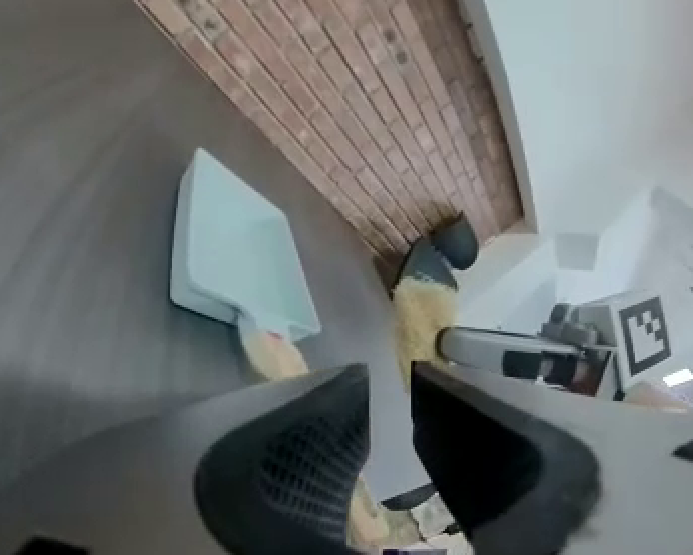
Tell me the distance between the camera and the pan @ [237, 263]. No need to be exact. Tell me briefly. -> Roughly 0.33 m.
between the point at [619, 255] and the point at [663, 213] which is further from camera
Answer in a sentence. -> The point at [619, 255] is further.
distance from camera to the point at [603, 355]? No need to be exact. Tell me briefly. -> About 0.17 m from the camera.
